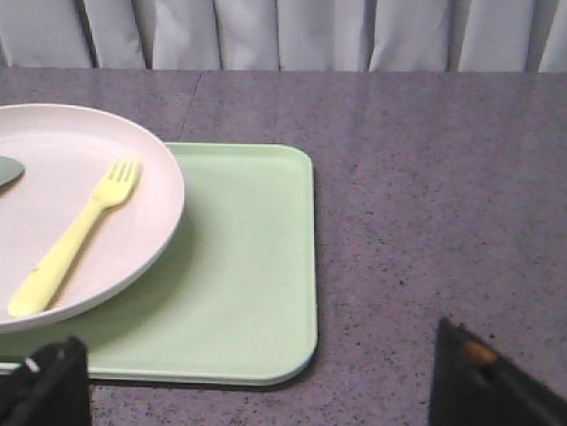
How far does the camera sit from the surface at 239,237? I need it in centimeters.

~47.6 cm

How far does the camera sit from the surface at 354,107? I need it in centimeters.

~67.0 cm

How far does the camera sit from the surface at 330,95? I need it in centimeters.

~69.4 cm

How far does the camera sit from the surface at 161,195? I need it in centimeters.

~49.3 cm

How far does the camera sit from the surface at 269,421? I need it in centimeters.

~34.9 cm

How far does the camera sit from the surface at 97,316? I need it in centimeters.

~40.6 cm

